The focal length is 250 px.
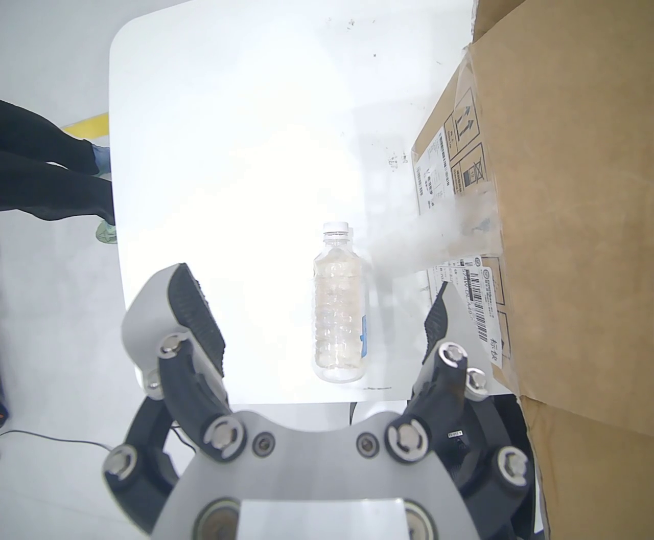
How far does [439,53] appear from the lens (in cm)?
29.1

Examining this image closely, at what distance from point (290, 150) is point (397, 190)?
0.149 m

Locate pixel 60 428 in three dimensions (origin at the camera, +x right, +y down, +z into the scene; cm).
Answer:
(-130.3, 79.2, 109.8)

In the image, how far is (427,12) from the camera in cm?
28.8

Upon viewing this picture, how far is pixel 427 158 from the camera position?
0.813 feet

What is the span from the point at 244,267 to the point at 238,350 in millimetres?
118

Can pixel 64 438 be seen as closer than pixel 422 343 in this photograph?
No

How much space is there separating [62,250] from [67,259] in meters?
0.050

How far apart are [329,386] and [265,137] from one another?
1.133 ft

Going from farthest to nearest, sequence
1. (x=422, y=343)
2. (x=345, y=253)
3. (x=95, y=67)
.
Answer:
(x=95, y=67), (x=422, y=343), (x=345, y=253)

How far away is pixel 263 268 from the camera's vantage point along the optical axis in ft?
1.085

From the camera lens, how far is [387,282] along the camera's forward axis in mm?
317

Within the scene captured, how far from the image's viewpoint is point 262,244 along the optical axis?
329 millimetres

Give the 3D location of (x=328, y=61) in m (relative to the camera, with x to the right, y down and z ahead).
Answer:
(0.014, -0.273, 0.306)

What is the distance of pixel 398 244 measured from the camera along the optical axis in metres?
0.313

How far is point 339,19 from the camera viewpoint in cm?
30.0

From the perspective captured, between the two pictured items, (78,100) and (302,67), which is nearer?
(302,67)

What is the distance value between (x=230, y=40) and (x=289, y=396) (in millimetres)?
498

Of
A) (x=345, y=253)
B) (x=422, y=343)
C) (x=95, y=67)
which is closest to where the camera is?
(x=345, y=253)

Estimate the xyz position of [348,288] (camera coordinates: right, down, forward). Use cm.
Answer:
(3.3, 1.8, 26.4)

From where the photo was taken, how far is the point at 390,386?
32.3cm

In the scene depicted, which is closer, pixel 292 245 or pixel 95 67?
pixel 292 245

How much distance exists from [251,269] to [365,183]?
0.189 m
